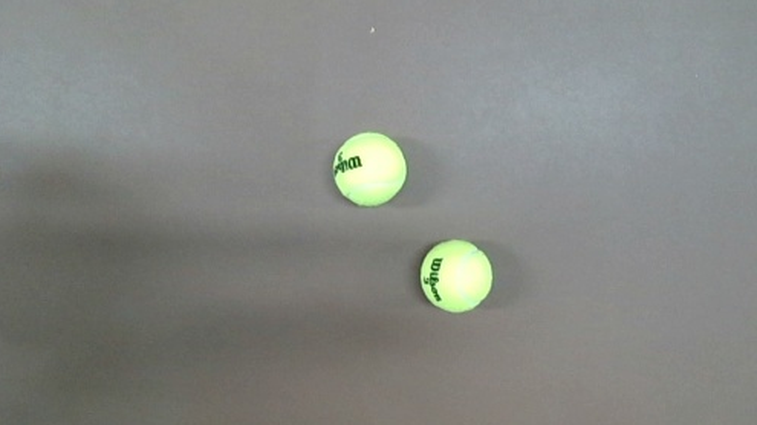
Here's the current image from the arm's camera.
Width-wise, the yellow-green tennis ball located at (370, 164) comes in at 3 inches.
